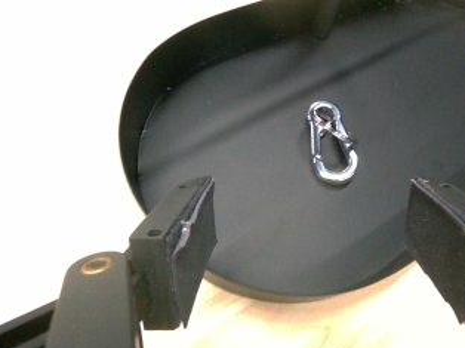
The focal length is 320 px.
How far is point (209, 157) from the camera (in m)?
0.164
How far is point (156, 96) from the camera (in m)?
0.170
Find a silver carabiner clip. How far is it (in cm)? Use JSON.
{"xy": [322, 123], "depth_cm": 18.4}
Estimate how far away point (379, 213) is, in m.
0.167
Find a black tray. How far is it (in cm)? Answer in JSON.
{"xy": [455, 77], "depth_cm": 22.3}
